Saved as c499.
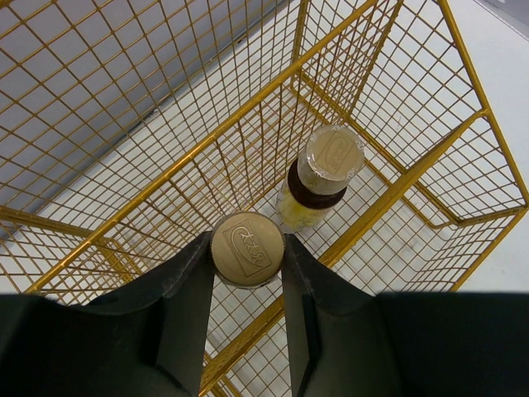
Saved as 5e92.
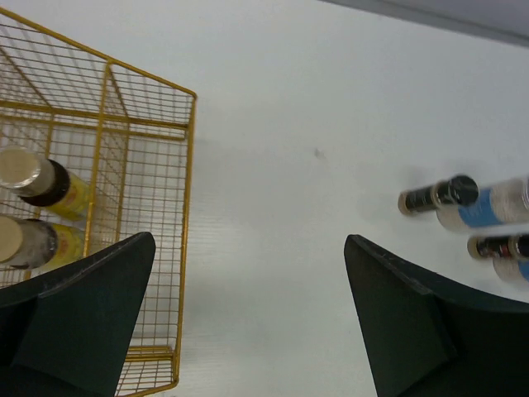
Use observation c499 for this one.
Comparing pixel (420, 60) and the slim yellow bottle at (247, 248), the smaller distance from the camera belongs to the slim yellow bottle at (247, 248).
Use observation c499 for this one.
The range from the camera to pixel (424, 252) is 32.6 centimeters.
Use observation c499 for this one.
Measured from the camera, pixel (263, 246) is 12.4 centimeters away.
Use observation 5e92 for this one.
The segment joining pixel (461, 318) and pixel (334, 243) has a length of 38.6 centimeters.
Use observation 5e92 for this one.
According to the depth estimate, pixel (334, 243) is 44.4 centimeters from the camera.
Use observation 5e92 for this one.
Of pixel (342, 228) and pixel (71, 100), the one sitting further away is pixel (342, 228).
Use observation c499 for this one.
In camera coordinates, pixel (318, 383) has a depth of 7.1 centimeters.
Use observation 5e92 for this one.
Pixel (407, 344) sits 8.7 centimeters from the camera.
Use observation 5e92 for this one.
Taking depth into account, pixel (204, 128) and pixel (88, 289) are 35.3 centimeters apart.
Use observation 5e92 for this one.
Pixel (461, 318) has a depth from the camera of 6.4 centimeters.
